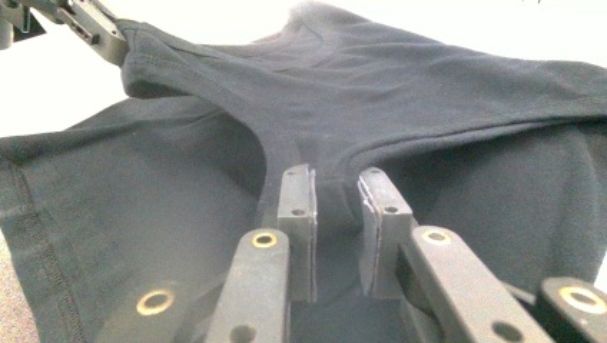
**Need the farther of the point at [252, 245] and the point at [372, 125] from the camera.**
the point at [372, 125]

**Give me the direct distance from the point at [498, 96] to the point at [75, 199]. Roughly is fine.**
It's about 31 centimeters.

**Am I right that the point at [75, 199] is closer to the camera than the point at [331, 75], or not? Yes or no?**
yes

